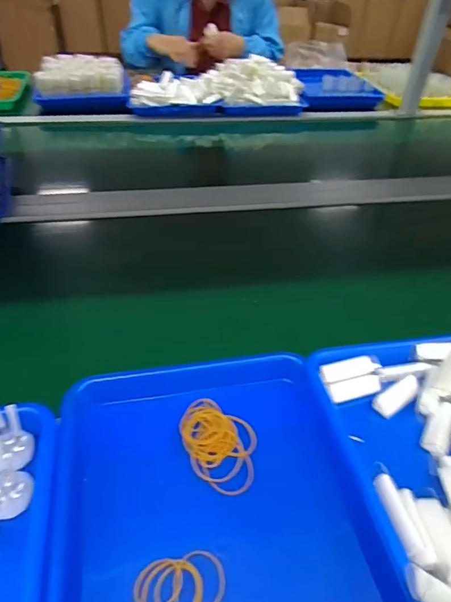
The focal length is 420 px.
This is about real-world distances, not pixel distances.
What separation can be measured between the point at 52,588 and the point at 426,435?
33.2 centimetres

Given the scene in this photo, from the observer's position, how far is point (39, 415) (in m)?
0.38

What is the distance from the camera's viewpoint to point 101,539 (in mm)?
329

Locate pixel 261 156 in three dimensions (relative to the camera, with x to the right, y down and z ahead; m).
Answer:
(0.132, -0.537, 1.585)

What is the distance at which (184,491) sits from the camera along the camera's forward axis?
0.36 m

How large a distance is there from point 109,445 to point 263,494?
5.57 inches

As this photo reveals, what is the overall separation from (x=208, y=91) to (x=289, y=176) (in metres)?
0.62

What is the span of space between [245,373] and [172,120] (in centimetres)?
90.6

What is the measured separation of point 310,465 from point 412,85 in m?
1.14

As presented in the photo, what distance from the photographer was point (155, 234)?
4.241ft

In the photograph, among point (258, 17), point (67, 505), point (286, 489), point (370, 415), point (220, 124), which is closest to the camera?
point (67, 505)

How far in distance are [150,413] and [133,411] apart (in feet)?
0.05

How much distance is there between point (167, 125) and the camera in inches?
45.40

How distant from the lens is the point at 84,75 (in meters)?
1.09

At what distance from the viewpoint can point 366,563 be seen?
32.0 cm

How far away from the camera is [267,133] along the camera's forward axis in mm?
1251

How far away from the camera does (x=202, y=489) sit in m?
0.36

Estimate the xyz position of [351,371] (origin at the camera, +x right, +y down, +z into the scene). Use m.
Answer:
(0.131, 0.073, 0.442)

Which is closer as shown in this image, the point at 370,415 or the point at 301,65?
the point at 370,415

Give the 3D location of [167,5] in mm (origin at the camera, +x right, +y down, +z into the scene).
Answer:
(-187, -946, 1365)

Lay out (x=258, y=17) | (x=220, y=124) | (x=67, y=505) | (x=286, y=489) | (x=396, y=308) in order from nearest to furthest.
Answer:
(x=67, y=505) → (x=286, y=489) → (x=220, y=124) → (x=258, y=17) → (x=396, y=308)

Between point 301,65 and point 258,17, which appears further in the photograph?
point 301,65

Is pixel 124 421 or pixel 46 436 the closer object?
pixel 46 436
